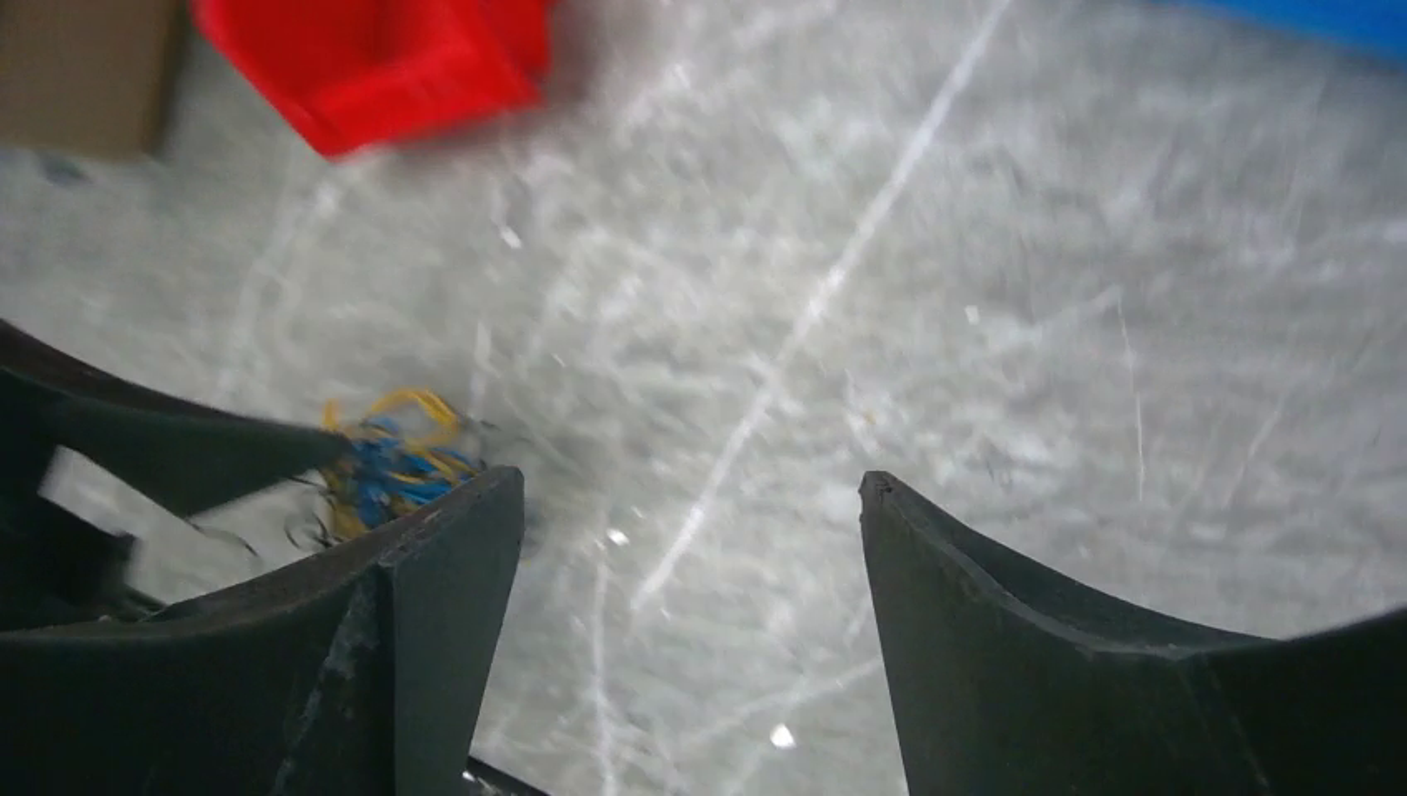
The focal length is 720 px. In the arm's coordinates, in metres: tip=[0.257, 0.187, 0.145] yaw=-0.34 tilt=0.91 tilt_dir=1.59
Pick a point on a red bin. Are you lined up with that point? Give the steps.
Red bin: at (301, 42)
Going straight down, the gripper lands at: (852, 432)
Offset right in the image ≈ -0.231 m
Offset up in the image ≈ 0.168 m
Image right, in the arm's axes = (cos(yaw), sin(yaw)) = (cos(-0.34), sin(-0.34)) = (0.943, -0.333)
Image up, in the arm's axes = (-sin(yaw), cos(yaw)) = (0.333, 0.943)
Move = offset right * image right + offset up * image up = -0.231 * (0.943, -0.333) + 0.168 * (0.333, 0.943) = (-0.162, 0.235) m
New position = tip + move = (0.257, 0.187) + (-0.162, 0.235) = (0.095, 0.422) m
Distance to move = sqrt((-0.162)^2 + 0.235^2) = 0.285 m
Lined up (within 0.02 m)? 0.285 >= 0.02, so no
